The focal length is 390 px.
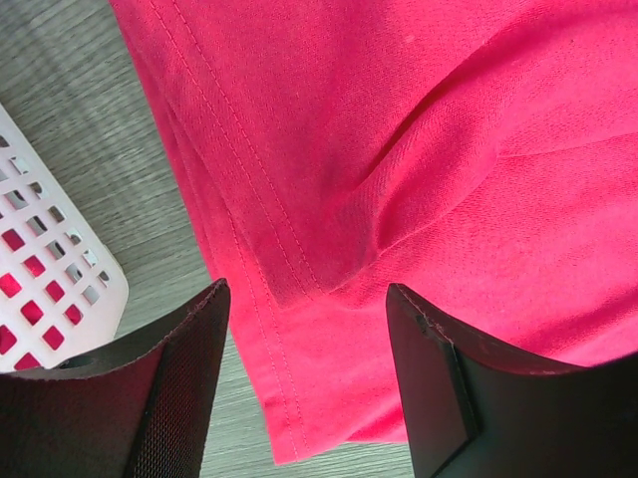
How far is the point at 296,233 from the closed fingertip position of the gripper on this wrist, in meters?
0.023

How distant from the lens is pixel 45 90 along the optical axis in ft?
0.497

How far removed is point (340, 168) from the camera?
0.144m

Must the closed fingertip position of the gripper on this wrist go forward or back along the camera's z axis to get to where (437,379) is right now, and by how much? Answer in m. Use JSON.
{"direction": "back", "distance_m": 0.059}

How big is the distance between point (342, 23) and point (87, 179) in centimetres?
12.4

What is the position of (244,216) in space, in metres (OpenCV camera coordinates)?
(-0.030, -0.010, 0.158)

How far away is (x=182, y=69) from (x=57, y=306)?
92 mm

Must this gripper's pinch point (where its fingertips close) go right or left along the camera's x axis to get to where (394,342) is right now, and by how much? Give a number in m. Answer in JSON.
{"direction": "right", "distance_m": 0.029}

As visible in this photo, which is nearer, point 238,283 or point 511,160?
point 511,160

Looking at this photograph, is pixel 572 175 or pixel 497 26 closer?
pixel 497 26

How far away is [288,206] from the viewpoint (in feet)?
0.514

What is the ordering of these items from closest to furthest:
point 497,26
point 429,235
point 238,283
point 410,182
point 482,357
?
1. point 482,357
2. point 497,26
3. point 410,182
4. point 429,235
5. point 238,283

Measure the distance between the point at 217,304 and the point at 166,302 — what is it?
7.8 cm

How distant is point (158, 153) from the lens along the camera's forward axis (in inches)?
6.24

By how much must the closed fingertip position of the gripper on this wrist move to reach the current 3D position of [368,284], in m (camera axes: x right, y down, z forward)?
(0.025, 0.001, 0.023)

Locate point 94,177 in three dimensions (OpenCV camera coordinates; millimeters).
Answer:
(-97, -27, 166)

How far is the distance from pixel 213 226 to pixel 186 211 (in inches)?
0.56

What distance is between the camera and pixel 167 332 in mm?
93

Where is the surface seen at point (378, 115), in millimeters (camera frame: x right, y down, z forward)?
(19, -41, 127)

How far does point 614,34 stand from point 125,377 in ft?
0.492

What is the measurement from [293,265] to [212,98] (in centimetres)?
7.0

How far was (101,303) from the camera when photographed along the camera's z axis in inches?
5.98

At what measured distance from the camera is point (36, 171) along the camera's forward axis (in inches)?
5.87

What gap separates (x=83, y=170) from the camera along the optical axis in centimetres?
16.5

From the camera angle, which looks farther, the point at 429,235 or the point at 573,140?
the point at 429,235

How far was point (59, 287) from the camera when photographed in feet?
0.440

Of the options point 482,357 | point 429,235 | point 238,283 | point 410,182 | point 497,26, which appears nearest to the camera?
point 482,357
